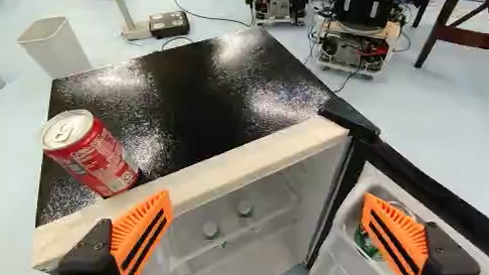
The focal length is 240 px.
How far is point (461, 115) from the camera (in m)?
1.532
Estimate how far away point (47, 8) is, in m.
2.826
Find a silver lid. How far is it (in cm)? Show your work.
Location: (66, 127)
Opposite edges: (41, 135), (92, 122)
Apparent size = sqrt((92 - 41)^2 + (135 - 122)^2) = 53 px
Real size ≈ 5.4 cm
Distance = focal length * real size / apparent size = 240 * 5.4 / 53 = 24.5 cm
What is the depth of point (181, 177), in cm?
32.9
